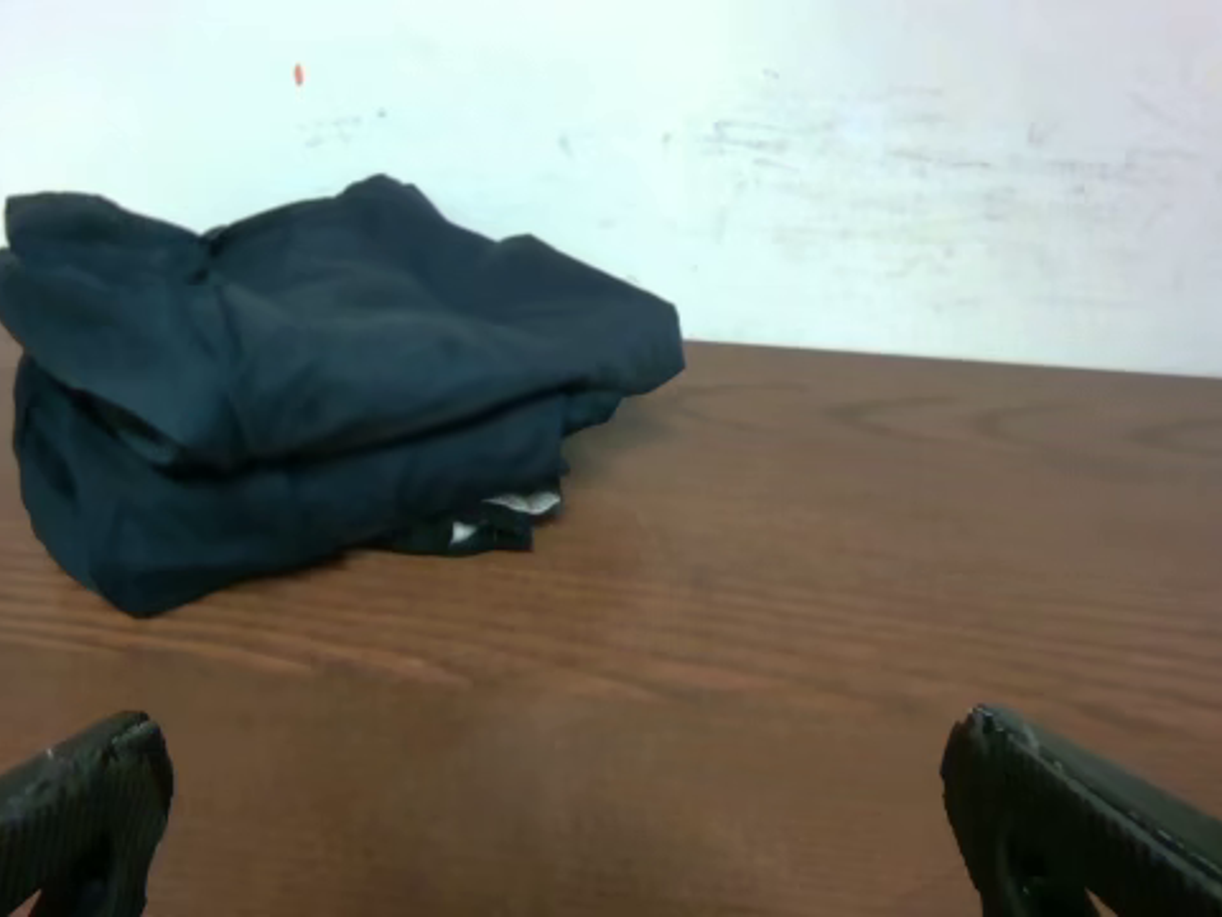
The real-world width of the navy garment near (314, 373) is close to 29.2 cm.
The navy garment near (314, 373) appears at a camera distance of 29.4 cm.
